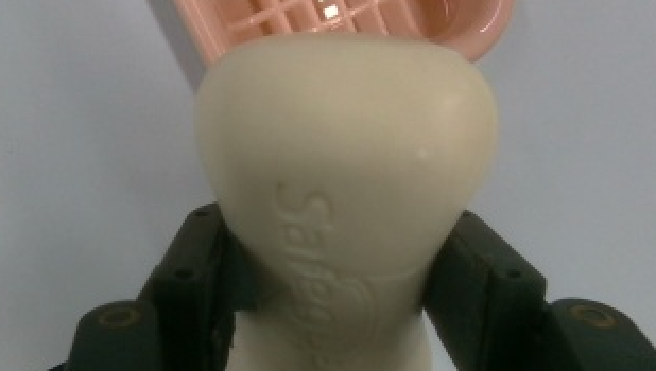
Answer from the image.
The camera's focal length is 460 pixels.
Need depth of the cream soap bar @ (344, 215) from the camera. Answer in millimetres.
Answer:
76 mm
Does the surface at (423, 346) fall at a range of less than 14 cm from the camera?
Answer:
yes
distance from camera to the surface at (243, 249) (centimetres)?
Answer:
8.6 cm
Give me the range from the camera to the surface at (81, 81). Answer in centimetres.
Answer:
14.2 cm
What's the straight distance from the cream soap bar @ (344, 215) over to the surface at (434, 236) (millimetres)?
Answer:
18 mm
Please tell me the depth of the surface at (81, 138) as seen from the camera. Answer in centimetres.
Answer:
14.5 cm
